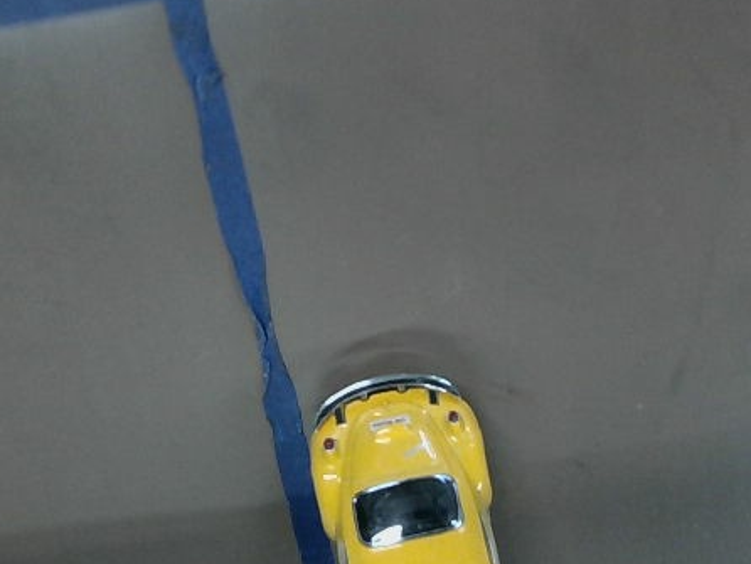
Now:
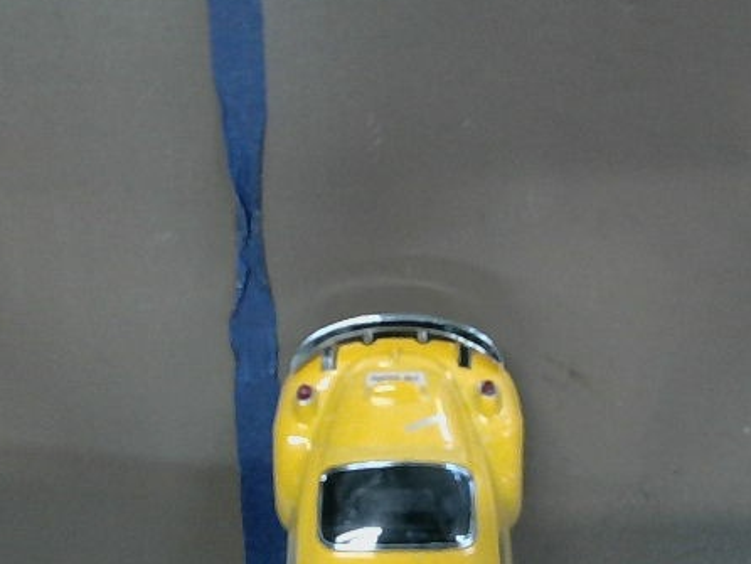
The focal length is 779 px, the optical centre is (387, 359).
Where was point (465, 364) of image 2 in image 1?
[434, 402]
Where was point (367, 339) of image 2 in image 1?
[364, 397]
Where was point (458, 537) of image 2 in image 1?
[452, 522]
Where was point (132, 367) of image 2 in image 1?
[198, 447]
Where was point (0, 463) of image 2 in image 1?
[113, 534]
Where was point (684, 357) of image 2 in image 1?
[585, 366]
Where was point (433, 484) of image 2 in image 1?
[429, 489]
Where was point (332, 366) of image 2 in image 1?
[343, 421]
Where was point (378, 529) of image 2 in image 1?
[398, 527]
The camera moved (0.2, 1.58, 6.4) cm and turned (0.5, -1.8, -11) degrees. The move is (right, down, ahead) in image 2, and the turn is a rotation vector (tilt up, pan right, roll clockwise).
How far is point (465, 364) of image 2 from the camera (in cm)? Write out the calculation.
Same point in image 1: (434, 402)
Lens distortion: small
Corrected for the turn = (434, 402) rotated by (-0.5, 1.8, 11) degrees = (449, 419)
Disparity in y = 419 - 364 = 55 px
Pixels from centre = 419 - 359 = 60 px
Depth = (focal length × move down - pixels from centre × move ahead) / disparity = (779 × 1.58 - 60 × 6.4) / 55 = (1230.82 - 384) / 55 = 846.82 / 55 = 15.4 cm
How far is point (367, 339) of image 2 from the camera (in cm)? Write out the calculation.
Same point in image 1: (364, 397)
Lens distortion: small
Corrected for the turn = (364, 397) rotated by (-0.5, 1.8, 11) degrees = (381, 401)
Disparity in y = 401 - 339 = 62 px
Pixels from centre = 401 - 359 = 42 px
Depth = (focal length × move down - pixels from centre × move ahead) / disparity = (779 × 1.58 - 42 × 6.4) / 62 = (1230.82 - 268.8) / 62 = 962.02 / 62 = 15.5 cm
